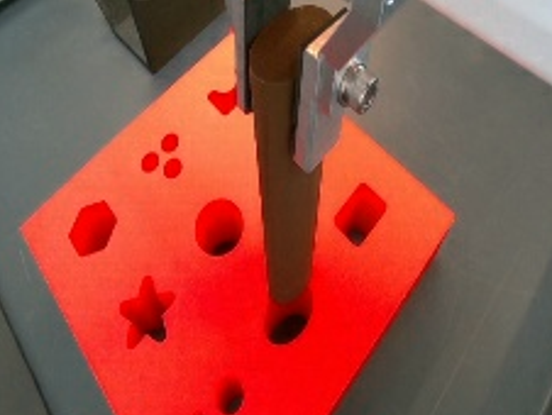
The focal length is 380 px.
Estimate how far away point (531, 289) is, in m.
0.290
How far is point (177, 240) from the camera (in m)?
0.273
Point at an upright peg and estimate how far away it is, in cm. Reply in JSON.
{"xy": [282, 186], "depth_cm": 15.8}
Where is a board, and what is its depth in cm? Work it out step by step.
Position in the image: (103, 284)
Opposite edges: (91, 161), (344, 391)
Apparent span = √((344 − 91)² + (391 − 161)²) = 342 px
True span ≈ 22.9 cm
Depth = focal length × true span / apparent span = 380 × 22.9 / 342 = 25.4 cm
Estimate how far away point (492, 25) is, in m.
0.062
